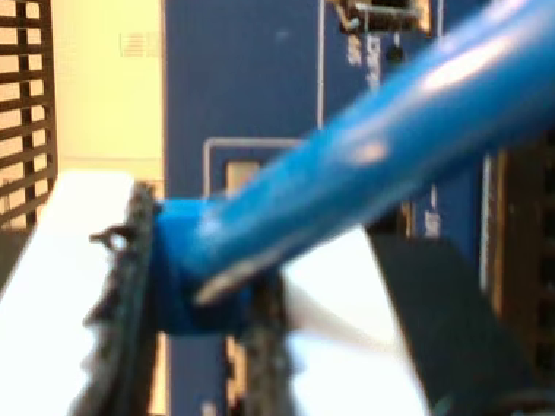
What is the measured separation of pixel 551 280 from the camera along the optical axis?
4.53 inches

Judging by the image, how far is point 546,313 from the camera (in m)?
0.12

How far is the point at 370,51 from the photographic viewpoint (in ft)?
0.39

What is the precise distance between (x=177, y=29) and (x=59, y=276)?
0.05m

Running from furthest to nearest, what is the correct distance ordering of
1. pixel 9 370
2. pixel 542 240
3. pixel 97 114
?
pixel 97 114, pixel 542 240, pixel 9 370

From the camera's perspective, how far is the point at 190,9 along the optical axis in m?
0.12

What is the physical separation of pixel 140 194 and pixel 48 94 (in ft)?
1.39

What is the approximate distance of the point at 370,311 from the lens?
0.08 meters

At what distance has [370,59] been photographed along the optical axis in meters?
0.12

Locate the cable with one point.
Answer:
(450, 98)

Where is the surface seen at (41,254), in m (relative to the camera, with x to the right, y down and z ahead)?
(-0.024, 0.005, 0.089)

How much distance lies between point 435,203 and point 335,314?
4.5cm

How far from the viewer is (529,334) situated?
0.383 ft

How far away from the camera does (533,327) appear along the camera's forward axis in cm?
11.6

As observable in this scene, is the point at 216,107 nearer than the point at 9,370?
No

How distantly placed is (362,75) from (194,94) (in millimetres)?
23

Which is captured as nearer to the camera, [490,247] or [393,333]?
[393,333]

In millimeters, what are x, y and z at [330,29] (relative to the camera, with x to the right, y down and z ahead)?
(7, -24, 119)

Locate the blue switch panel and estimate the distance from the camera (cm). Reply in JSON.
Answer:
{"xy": [260, 40], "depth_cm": 12.0}
